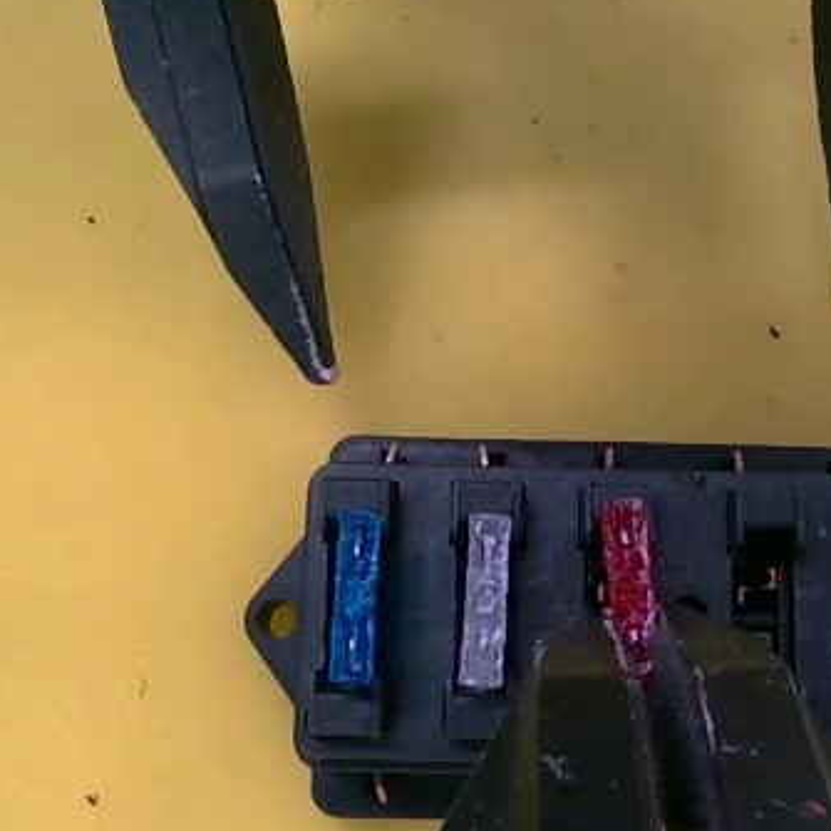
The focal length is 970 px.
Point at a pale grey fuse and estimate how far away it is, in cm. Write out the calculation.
Location: (484, 623)
Opposite edges: (479, 691), (493, 515)
Size in pixels = sqrt((493 - 479)^2 + (691 - 515)^2) = 177 px
Real size: about 2.0 cm
Depth = focal length * real size / size in pixels = 970 * 2.0 / 177 = 11.0 cm
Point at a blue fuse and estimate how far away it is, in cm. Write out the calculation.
Location: (353, 633)
Opposite edges: (349, 688), (361, 510)
Size in pixels = sqrt((361 - 349)^2 + (688 - 510)^2) = 178 px
Real size: about 2.1 cm
Depth = focal length * real size / size in pixels = 970 * 2.1 / 178 = 11.4 cm
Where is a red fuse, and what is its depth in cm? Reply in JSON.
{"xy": [628, 546], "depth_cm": 11.3}
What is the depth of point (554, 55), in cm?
15.1
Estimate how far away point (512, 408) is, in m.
0.141
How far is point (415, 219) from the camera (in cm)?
14.6
